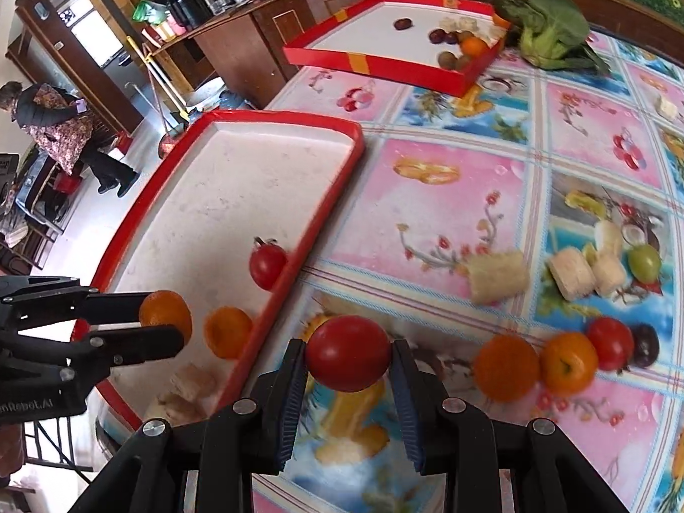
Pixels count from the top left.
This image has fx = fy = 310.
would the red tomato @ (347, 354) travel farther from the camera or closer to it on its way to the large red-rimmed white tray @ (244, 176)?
Farther.
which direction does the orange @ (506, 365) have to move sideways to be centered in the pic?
Left.
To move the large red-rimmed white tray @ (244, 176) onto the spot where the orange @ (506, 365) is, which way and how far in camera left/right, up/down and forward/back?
Right: 6.9 inches, down: 5.4 inches and back: 5.5 inches.
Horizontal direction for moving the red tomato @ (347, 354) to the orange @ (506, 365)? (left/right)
Right.
